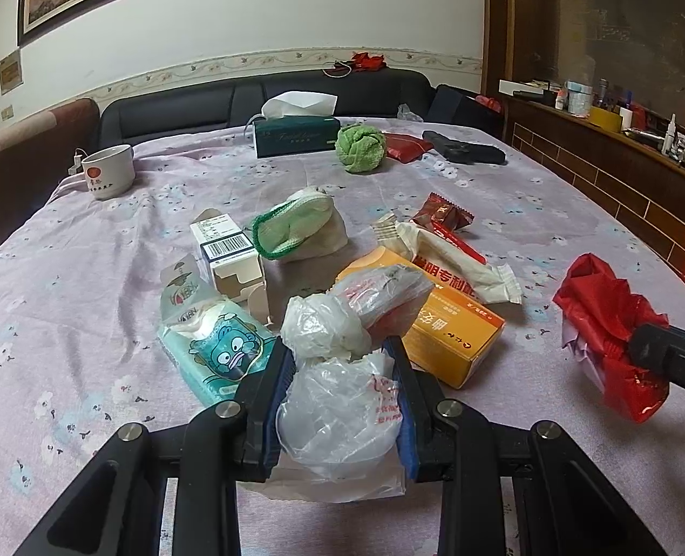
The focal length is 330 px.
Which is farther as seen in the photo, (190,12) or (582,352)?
(190,12)

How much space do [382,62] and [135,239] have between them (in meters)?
1.62

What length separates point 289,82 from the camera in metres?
1.38

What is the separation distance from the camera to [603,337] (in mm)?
105

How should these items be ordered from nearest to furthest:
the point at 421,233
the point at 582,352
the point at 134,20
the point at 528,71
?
the point at 582,352
the point at 421,233
the point at 528,71
the point at 134,20

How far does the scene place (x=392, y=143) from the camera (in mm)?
521

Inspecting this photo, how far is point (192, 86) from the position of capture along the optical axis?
1378 mm

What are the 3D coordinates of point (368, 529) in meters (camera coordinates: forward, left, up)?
(0.110, -0.011, -0.106)

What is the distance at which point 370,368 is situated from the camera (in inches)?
3.74

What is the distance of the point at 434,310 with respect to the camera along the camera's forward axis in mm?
185

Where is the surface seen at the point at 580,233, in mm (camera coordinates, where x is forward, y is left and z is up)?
(315, -279, 48)

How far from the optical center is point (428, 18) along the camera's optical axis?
1.35 m

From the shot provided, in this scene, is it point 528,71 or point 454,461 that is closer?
point 454,461

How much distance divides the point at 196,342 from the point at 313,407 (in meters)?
0.11

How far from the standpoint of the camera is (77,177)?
1.382 ft

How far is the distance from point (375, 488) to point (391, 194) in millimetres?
341

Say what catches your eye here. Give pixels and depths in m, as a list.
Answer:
- lilac flowered tablecloth [72, 333]: 0.186 m

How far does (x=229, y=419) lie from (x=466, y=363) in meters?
0.12
